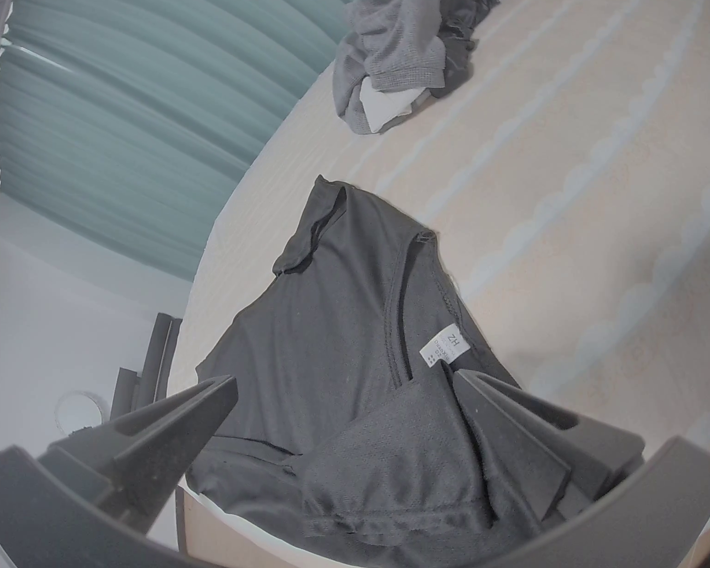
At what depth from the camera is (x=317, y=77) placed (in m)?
1.06

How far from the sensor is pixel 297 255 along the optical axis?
30.2 centimetres

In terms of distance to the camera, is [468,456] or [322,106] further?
[322,106]

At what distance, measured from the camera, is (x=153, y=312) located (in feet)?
6.34

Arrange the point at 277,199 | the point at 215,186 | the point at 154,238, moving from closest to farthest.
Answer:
the point at 277,199 → the point at 215,186 → the point at 154,238

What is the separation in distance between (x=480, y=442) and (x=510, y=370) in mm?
43

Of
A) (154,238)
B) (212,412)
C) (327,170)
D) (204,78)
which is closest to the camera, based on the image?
(212,412)

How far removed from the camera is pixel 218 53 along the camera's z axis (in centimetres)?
81.2

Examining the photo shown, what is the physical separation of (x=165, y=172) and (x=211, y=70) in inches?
32.21

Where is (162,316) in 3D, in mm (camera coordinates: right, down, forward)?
(-1902, 374, 1955)

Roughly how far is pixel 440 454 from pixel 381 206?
0.20 m

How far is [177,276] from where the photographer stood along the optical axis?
2231 millimetres

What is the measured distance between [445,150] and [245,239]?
597 mm

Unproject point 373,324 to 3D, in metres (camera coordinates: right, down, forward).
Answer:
(0.015, 0.033, 0.191)

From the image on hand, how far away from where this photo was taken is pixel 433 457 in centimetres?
12.4

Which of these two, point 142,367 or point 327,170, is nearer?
point 327,170

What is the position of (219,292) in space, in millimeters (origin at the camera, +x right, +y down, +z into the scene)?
(-400, 30, 648)

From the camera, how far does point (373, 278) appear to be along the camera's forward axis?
0.20 m

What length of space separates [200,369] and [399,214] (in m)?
0.58

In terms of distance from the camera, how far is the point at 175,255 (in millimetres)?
1976

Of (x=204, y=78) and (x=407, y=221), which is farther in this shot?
(x=204, y=78)

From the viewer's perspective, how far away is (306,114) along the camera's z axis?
71.1 cm

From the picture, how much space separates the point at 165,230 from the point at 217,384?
2.36m
